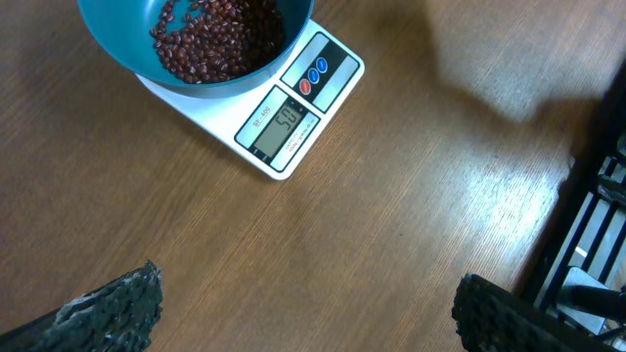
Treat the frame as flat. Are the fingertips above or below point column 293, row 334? Above
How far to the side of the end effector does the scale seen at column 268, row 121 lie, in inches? Left by 1.7 inches
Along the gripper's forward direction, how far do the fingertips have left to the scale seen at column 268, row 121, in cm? 22.3 centimeters
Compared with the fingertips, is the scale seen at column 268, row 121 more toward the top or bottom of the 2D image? Top
